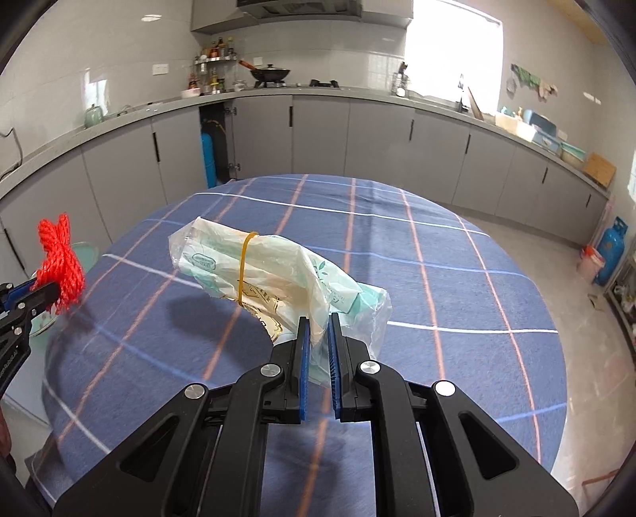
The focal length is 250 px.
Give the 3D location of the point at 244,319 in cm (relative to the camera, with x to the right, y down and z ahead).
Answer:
(-6.2, 5.2, 20.6)

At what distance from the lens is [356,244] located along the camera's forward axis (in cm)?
29.8

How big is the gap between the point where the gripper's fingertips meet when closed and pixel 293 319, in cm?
1.5

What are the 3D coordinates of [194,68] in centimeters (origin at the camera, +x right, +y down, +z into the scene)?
(-105.2, -168.6, 147.1)

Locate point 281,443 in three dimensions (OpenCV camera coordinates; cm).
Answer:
(-2.1, 11.7, 12.5)

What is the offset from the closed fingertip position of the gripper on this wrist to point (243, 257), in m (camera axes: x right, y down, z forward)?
(-0.044, -0.038, 0.017)

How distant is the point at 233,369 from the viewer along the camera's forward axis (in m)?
0.167

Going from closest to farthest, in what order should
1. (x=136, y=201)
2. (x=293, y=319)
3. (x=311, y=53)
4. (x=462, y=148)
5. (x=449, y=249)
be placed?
(x=293, y=319) < (x=449, y=249) < (x=136, y=201) < (x=462, y=148) < (x=311, y=53)

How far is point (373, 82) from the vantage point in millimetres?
1640

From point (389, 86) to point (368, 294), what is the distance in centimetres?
221.2

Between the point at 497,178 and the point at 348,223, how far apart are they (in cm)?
182.8

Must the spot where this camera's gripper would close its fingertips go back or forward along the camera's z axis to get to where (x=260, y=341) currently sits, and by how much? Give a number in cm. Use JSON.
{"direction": "forward", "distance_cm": 6.1}

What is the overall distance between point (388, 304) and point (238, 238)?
0.099 meters

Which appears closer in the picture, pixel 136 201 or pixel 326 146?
pixel 136 201

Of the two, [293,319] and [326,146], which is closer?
[293,319]

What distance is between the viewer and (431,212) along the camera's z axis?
36.6 cm

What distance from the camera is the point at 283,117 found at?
58.22 inches

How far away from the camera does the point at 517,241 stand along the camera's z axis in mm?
1474

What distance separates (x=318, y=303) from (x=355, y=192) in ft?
1.048

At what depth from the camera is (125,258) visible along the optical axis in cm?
24.4

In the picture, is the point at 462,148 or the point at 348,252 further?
the point at 462,148

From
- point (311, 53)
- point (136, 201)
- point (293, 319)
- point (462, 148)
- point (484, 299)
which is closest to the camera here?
point (293, 319)

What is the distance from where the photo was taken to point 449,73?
1424mm

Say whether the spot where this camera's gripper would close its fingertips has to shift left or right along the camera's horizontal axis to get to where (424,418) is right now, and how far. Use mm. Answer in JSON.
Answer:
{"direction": "right", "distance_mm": 35}

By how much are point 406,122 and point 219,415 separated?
68.06 inches

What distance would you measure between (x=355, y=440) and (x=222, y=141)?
1.967 meters

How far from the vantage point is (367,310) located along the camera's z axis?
0.127 m
